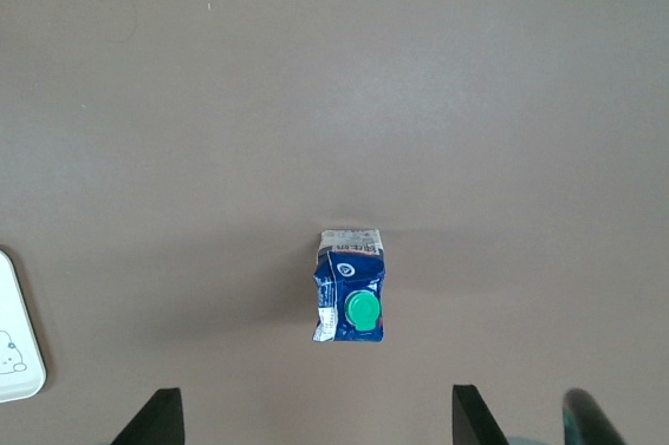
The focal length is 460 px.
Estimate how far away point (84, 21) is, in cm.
56.4
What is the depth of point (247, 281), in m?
0.62
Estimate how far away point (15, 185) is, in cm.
59.7
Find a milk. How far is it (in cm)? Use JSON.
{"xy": [351, 300], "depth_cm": 41.5}
